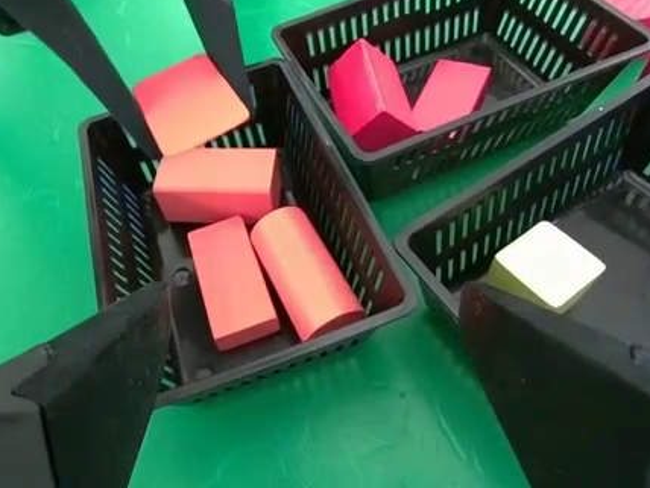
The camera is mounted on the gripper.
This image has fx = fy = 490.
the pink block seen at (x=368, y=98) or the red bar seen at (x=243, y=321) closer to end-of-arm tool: The red bar
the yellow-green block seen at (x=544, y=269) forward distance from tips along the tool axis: 0.077m
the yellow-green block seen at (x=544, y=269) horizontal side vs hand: Right
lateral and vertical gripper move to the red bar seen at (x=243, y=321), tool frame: 0.023m to the left, 0.061m down
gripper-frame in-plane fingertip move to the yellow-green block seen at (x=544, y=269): 0.097m to the right, 0.030m down
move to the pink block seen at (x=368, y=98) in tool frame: 0.038m to the right, 0.026m up, 0.157m forward
